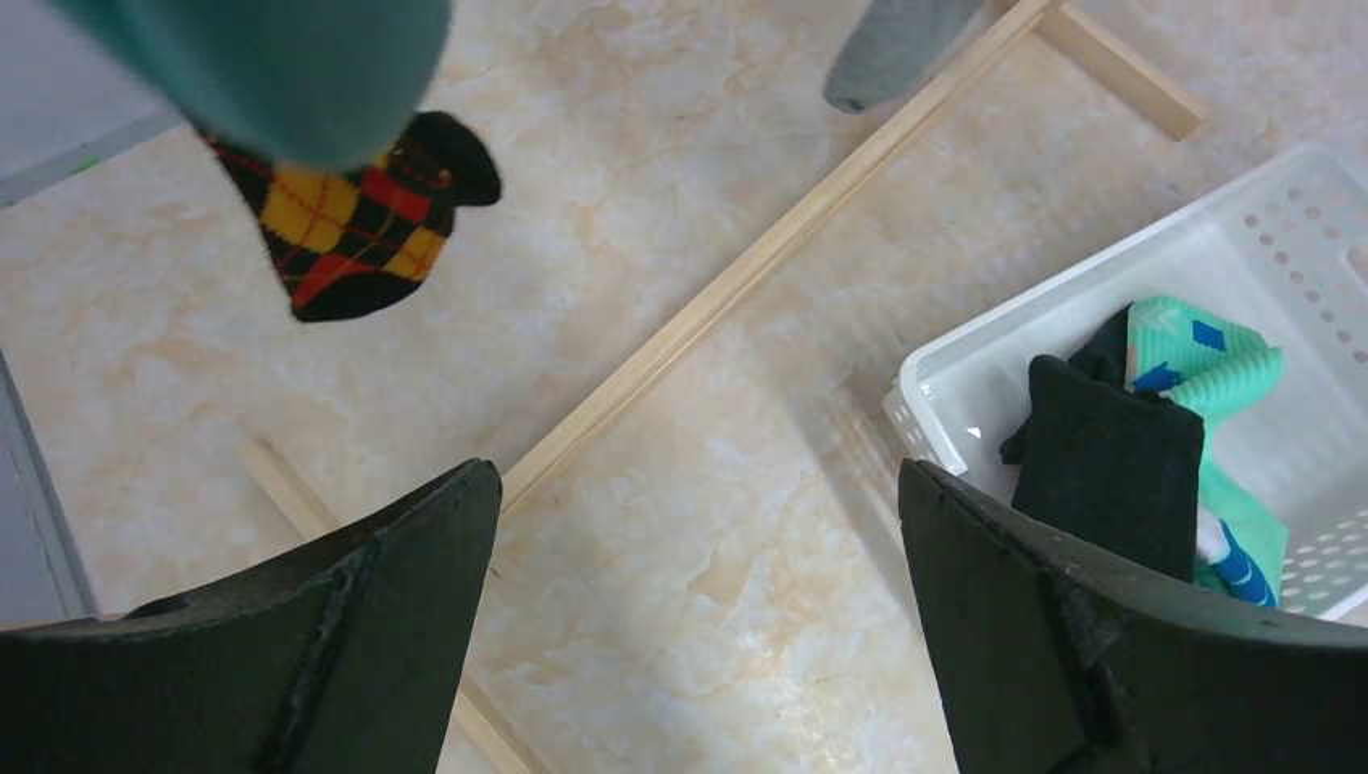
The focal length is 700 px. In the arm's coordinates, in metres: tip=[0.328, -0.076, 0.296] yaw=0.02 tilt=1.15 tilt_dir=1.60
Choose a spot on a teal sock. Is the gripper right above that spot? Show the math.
Teal sock: at (1199, 358)
Going straight down, the gripper lands at: (707, 551)
Gap right in the picture ≈ 0.291 m
Gap up in the picture ≈ 0.108 m
Picture right, in the arm's axes = (cos(yaw), sin(yaw)) = (cos(0.02), sin(0.02)) = (1.000, 0.020)
Picture up, in the arm's axes = (-sin(yaw), cos(yaw)) = (-0.020, 1.000)
Move = gap right × picture right + gap up × picture up = 0.291 × (1.000, 0.020) + 0.108 × (-0.020, 1.000) = (0.289, 0.114) m
New position = tip + move = (0.328, -0.076) + (0.289, 0.114) = (0.617, 0.038) m
Distance to move = √(0.289² + 0.114²) = 0.311 m
Lined up (within 0.02 m)? 0.311 ≥ 0.02, so no
